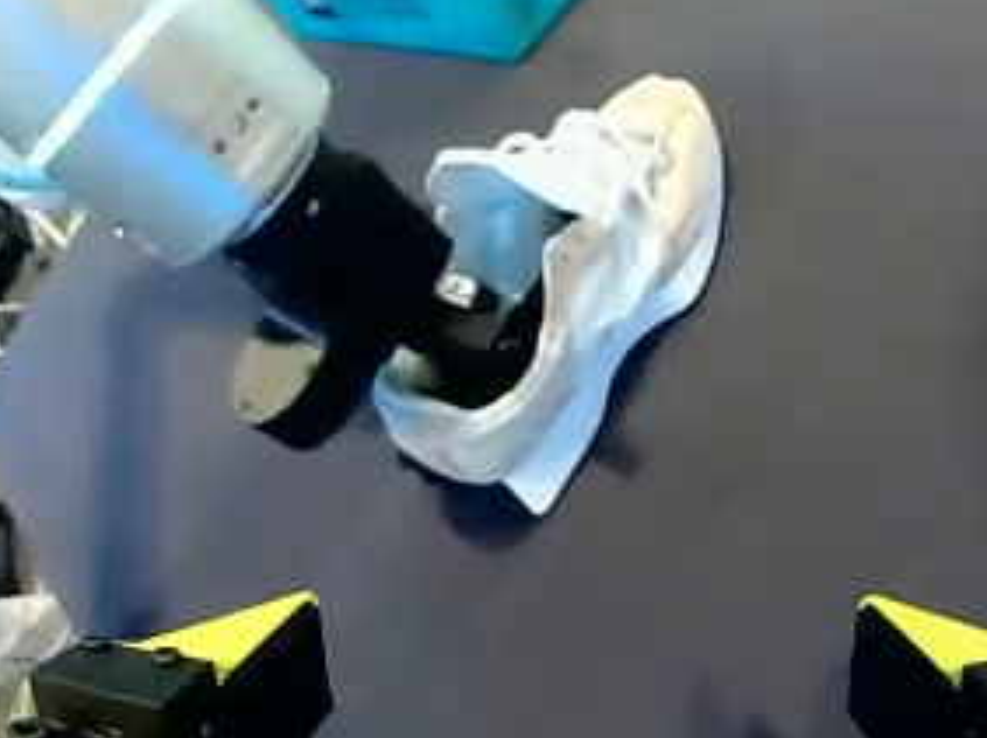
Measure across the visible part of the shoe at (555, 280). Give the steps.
Actual size ≈ 21.4 cm
Opposite edges: (504, 483), (599, 110)
Apparent size = √((599 - 504)² + (483 - 110)²) = 385 px
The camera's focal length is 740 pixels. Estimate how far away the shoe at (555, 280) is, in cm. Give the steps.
Distance = focal length × actual size / apparent size = 740 × 21.4 / 385 = 41.1 cm
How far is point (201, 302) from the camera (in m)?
0.623
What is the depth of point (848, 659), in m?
0.323
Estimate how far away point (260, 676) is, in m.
0.084
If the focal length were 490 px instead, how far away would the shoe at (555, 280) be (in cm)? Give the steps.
Distance = focal length × actual size / apparent size = 490 × 21.4 / 385 = 27.2 cm
